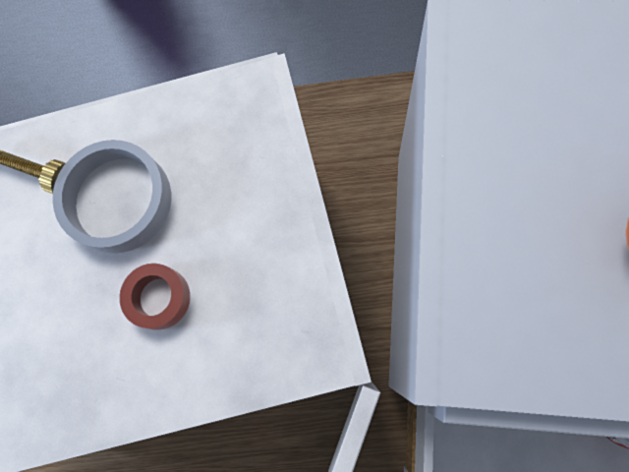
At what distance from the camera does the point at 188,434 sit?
28.38 inches

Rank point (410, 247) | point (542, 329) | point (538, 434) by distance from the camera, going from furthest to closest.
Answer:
point (538, 434) → point (410, 247) → point (542, 329)

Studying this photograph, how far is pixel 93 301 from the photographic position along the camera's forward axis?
0.458m

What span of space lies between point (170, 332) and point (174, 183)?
12.6 cm

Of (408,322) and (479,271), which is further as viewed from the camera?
(408,322)

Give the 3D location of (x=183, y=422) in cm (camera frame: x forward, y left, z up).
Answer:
(43.0, 10.1, -14.4)

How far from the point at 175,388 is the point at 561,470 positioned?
39.5 cm

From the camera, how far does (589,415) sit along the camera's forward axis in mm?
364

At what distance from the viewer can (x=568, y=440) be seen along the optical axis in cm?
56.5

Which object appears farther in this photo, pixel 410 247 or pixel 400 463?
pixel 400 463

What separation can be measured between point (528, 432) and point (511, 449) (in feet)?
0.082

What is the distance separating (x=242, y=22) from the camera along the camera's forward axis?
5.913 feet

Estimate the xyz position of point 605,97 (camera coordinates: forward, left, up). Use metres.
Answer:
(0.413, -0.217, 0.103)

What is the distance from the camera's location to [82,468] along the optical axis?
0.722m

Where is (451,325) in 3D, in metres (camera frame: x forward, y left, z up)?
(0.384, -0.095, -0.062)

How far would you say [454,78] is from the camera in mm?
426

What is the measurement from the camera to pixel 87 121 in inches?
19.52

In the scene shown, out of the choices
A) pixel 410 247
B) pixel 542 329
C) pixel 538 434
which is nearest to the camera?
pixel 542 329

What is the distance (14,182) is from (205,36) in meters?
1.445

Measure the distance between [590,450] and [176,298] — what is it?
440 mm

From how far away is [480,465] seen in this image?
566 millimetres

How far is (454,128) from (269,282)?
0.614 feet
